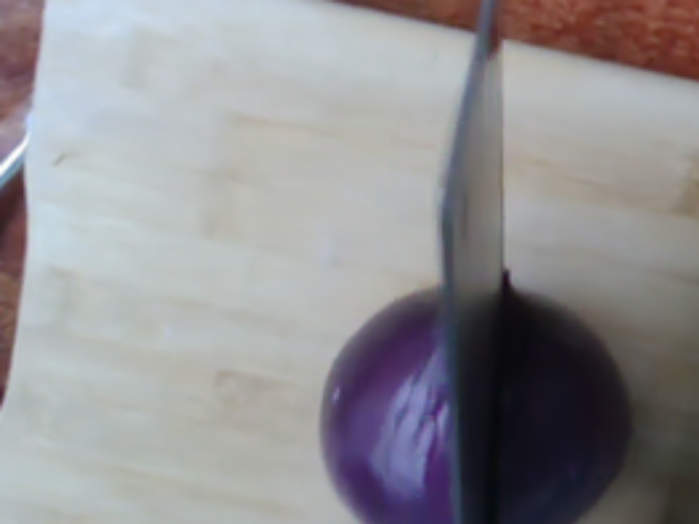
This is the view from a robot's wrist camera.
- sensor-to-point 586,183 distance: 13.9 inches.
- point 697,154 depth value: 13.6 inches.
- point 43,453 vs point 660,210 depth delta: 2.3 inches.
